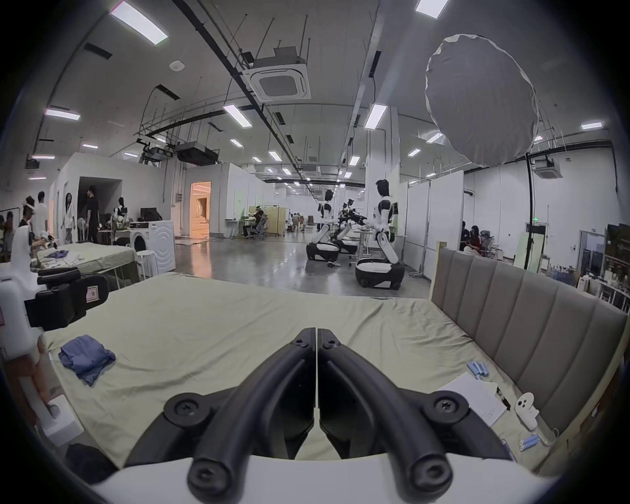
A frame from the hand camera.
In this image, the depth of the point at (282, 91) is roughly 252.9 cm.
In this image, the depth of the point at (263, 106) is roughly 375.3 cm.
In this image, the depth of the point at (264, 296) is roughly 102.8 cm.
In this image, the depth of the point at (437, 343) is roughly 59.4 cm.
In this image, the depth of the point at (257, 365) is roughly 49.2 cm.
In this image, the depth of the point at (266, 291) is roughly 109.5 cm.
